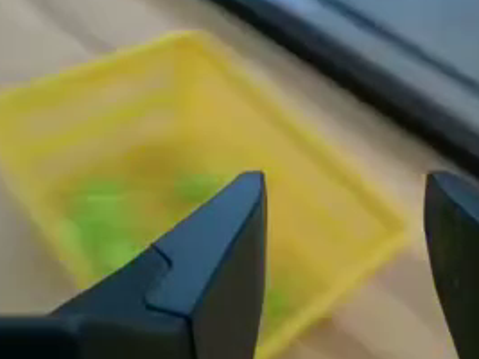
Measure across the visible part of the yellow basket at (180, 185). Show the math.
Physical span ≈ 11.4 cm
Opposite edges: (80, 285), (271, 94)
Span in pixels = √((271 - 80)² + (285 - 94)²) = 270 px
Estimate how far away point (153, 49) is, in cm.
28.1
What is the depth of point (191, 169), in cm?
29.5
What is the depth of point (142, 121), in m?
0.296
